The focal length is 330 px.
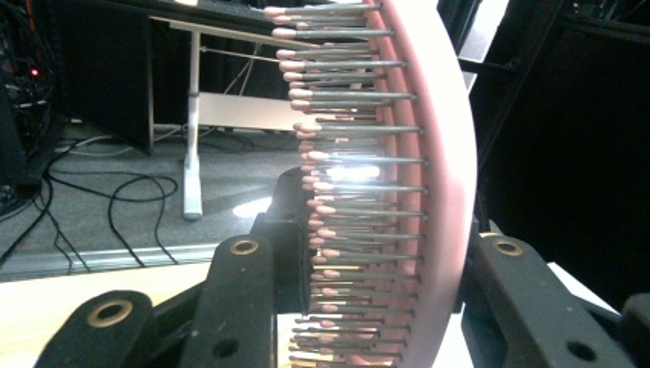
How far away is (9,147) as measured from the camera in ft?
3.488

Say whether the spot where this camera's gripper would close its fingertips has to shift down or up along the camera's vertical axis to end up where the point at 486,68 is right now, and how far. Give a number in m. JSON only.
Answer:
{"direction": "up", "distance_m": 0.417}

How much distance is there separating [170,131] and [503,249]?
193.6 cm

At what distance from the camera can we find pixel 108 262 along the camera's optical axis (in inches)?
41.56

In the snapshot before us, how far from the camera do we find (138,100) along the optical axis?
133.7 centimetres

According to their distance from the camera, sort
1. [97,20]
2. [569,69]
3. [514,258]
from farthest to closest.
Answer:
[97,20] → [569,69] → [514,258]

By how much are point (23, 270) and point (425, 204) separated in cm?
130.0

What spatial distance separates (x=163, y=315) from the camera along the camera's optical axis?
64 mm

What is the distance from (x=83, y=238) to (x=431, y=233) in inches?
53.24

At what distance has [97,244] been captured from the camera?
1.111m

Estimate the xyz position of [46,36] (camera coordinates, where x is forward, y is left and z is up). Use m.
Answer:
(1.387, 1.168, 0.623)

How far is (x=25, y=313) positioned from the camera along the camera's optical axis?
11.07 inches

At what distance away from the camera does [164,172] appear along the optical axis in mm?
1536

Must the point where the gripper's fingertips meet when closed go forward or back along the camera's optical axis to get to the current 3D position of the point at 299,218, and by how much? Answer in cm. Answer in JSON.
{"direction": "back", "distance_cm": 3.1}

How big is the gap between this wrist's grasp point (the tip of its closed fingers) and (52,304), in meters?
0.324

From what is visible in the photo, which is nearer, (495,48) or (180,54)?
(495,48)

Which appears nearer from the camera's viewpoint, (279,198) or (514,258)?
(514,258)

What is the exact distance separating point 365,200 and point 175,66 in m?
1.796

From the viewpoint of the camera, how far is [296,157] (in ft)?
6.413

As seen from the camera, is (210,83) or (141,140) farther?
(210,83)

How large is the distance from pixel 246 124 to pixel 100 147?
0.703m

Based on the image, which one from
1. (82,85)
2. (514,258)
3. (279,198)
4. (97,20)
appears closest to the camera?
(514,258)

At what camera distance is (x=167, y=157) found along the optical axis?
64.74 inches

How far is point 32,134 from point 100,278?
1268mm

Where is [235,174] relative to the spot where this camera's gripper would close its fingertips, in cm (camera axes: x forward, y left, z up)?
(154.6, 45.6, 5.9)

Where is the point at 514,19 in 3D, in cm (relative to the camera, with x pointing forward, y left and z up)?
(120.4, -69.0, 60.3)

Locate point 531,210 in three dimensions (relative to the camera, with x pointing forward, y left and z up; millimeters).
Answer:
(1269, -791, -101)
